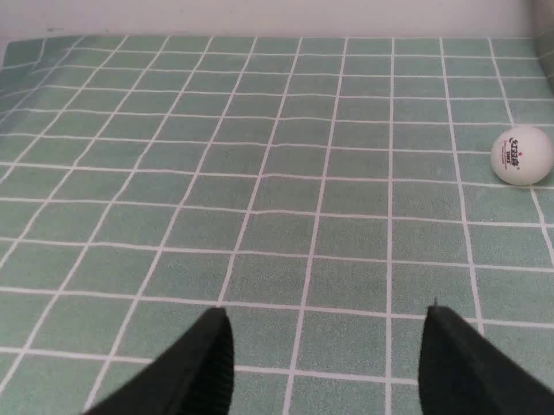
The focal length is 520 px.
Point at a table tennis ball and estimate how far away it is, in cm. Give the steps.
Position in the image: (522, 154)
Endpoints: (522, 125), (522, 185)
Size in pixels = 185 − 125 = 60 px
True size ≈ 3.9 cm
Distance = focal length × true size / size in pixels = 520 × 3.9 / 60 = 33.8 cm
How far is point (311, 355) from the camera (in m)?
0.27
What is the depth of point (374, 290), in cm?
29.9
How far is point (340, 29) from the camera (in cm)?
55.7
